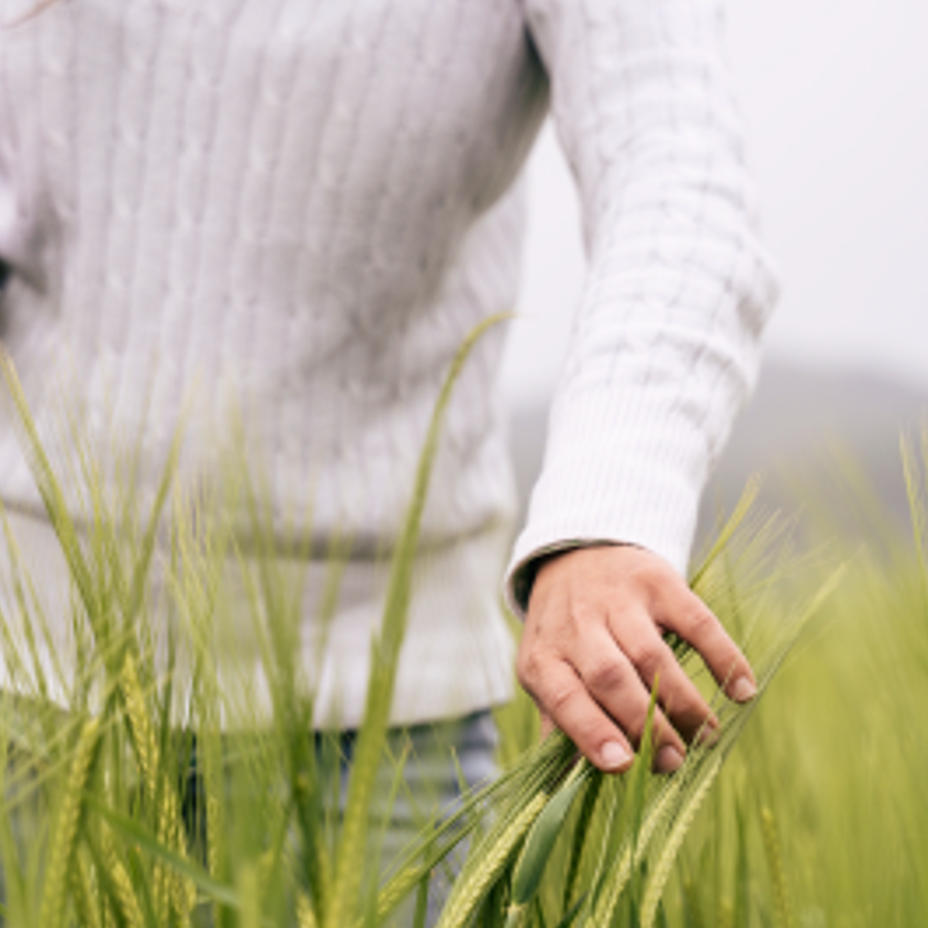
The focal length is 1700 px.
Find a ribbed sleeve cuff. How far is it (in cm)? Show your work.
Pixel: (611, 502)
Endpoints: (509, 562), (705, 456)
Size in pixels = sqrt((705 - 509)**2 + (562 - 456)**2) = 223 px
Physical size ~ 11.1 cm
Depth = focal length * physical size / size in pixels = 1700 * 11.1 / 223 = 84.6 cm
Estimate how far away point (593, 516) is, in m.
0.83
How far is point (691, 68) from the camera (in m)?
1.01
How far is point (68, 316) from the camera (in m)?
1.28
